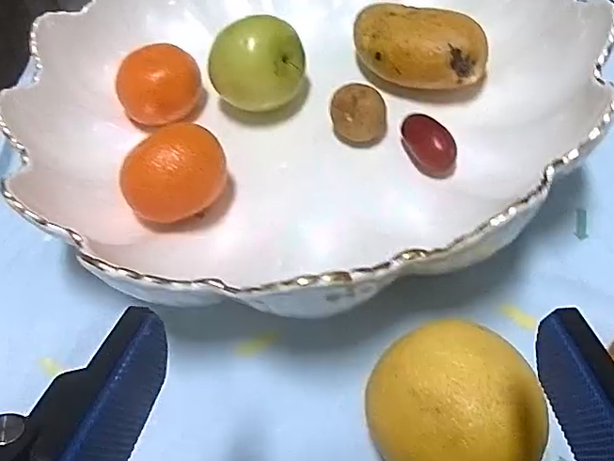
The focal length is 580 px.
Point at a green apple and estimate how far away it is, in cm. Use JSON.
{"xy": [254, 55], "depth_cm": 26.7}
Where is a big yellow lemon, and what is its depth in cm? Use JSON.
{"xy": [458, 420], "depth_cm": 14.5}
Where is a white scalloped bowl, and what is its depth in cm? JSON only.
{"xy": [322, 220], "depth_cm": 24.6}
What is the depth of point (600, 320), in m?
0.205
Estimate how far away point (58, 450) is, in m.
0.068
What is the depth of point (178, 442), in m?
0.189
